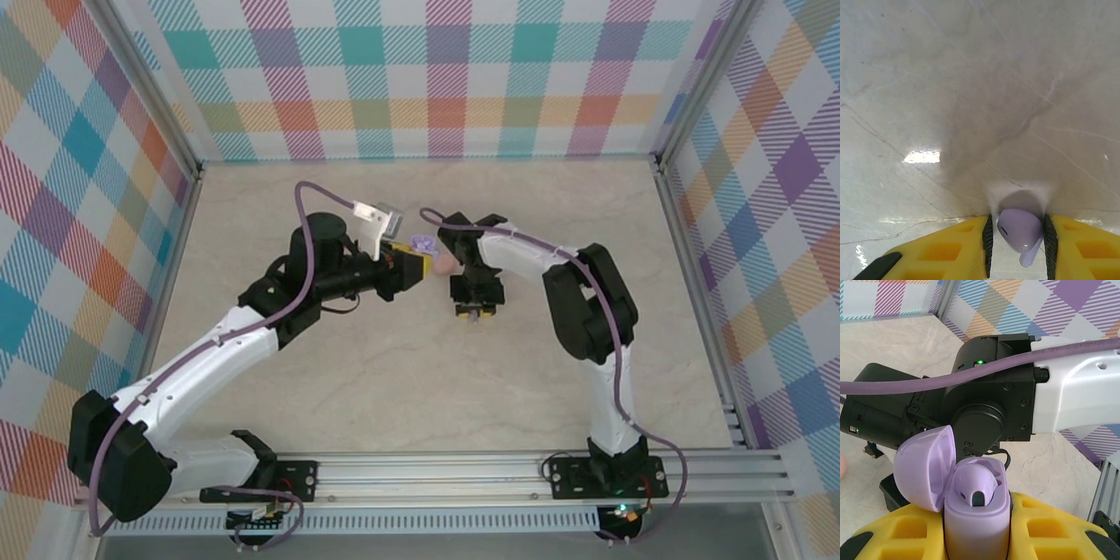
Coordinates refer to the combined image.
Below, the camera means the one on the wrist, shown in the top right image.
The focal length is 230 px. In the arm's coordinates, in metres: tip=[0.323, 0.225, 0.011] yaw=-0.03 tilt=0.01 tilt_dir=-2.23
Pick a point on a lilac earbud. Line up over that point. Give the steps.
Lilac earbud: at (1018, 228)
Going straight down, the gripper lands at: (1018, 227)
Gap right in the image ≈ 0.000 m
Gap up in the image ≈ 0.006 m
Image right, in the arm's axes = (cos(yaw), sin(yaw)) = (cos(-0.03), sin(-0.03)) = (1.000, -0.030)
Image up, in the arm's axes = (-sin(yaw), cos(yaw)) = (0.030, 1.000)
Move = gap right × image right + gap up × image up = 0.000 × (1.000, -0.030) + 0.006 × (0.030, 1.000) = (0.000, 0.006) m
New position = tip + move = (0.323, 0.225) + (0.000, 0.006) = (0.323, 0.231) m
Distance to move = √(0.000² + 0.006²) = 0.006 m
Lined up already (within 0.02 m)? 0.006 < 0.02, so yes
